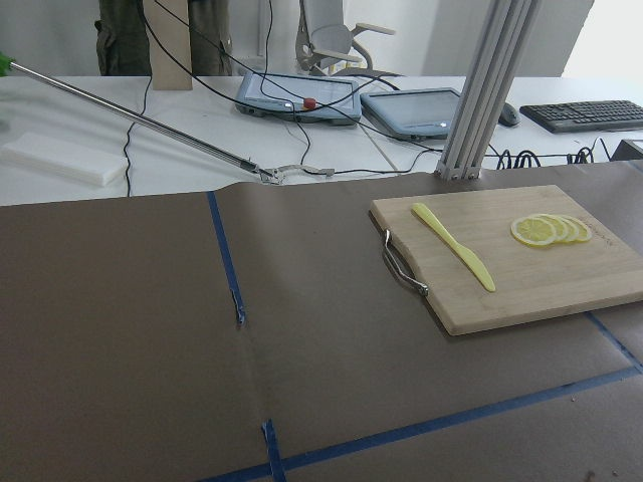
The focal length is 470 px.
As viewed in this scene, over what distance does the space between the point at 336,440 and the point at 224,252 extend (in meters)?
0.26

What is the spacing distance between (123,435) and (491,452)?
1.025 feet

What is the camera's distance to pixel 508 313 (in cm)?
51.6

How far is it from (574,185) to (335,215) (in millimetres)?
443

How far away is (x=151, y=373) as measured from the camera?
42.7 centimetres

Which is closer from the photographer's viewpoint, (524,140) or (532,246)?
(532,246)

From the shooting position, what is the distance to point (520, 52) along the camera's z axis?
0.62m

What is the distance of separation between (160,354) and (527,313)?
39.2 cm

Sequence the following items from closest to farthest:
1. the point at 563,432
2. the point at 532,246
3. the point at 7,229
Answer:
the point at 563,432
the point at 7,229
the point at 532,246

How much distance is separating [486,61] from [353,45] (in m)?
1.86

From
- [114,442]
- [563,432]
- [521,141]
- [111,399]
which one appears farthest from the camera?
[521,141]

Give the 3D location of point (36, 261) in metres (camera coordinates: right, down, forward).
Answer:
(-0.316, 0.020, 0.517)

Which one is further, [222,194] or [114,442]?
[222,194]

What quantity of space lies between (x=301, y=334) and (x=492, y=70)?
1.434 feet

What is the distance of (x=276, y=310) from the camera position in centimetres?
50.3

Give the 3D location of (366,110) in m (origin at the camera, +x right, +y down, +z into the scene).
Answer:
(0.111, -0.333, 1.172)

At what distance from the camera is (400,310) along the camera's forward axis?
0.52 metres

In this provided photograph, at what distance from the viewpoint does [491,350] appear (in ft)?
1.62

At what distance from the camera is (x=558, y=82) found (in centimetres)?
155.5

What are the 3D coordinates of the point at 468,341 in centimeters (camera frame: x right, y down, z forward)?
(15.7, 10.5, 50.0)

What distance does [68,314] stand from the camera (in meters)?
0.47

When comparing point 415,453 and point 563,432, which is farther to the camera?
point 563,432

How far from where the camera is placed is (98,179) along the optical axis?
0.81 metres
